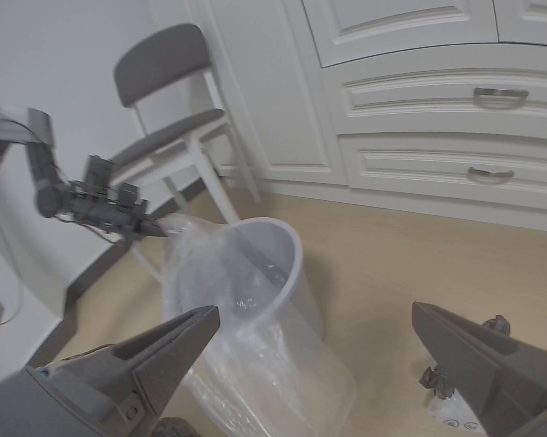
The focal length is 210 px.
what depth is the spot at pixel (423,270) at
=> ~15.8 in
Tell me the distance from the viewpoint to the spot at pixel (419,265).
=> ~16.4 in
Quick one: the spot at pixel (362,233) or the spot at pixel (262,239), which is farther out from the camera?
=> the spot at pixel (362,233)
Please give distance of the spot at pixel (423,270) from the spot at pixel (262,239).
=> ~14.6 in
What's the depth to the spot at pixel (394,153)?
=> ~18.2 in
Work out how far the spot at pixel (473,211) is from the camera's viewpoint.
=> ~15.7 in
